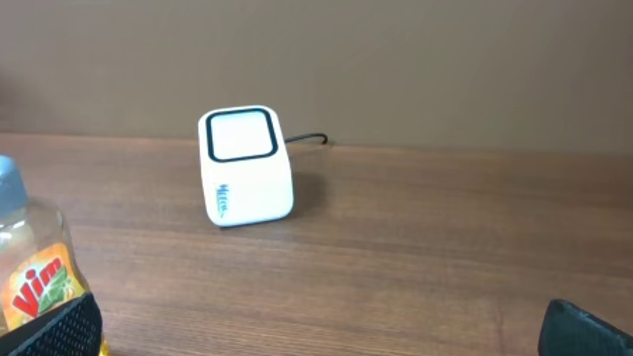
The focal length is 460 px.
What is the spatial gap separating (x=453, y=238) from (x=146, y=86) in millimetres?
480

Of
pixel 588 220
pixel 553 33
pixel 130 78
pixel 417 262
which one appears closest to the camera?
pixel 417 262

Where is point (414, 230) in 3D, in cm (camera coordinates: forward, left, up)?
(46.6, -10.0, -5.2)

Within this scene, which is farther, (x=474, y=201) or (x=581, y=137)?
(x=581, y=137)

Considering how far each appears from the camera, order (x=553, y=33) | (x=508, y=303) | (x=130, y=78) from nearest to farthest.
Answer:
(x=508, y=303) → (x=553, y=33) → (x=130, y=78)

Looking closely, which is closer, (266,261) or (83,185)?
(266,261)

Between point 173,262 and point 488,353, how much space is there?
28.1cm

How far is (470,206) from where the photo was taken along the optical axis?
0.499 meters

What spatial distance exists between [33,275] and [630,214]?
1.751 feet

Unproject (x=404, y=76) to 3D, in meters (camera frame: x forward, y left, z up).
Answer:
(0.591, -0.116, 0.133)

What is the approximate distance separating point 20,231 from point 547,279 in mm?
392

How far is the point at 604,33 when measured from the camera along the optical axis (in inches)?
20.60

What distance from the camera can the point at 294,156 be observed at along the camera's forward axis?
2.048 feet

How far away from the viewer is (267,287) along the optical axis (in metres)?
0.397

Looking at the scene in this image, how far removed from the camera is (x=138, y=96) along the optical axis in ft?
2.216

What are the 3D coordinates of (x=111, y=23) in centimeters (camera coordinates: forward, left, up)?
(62.6, 28.5, 21.6)

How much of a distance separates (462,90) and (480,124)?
5.5cm

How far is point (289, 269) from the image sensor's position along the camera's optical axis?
41.9 centimetres

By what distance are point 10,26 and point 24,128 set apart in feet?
0.552

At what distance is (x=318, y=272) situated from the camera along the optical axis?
414 mm

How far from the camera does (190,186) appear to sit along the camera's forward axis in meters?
0.563

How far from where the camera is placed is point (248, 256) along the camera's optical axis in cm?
43.6

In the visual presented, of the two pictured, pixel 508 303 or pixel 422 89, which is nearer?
pixel 508 303
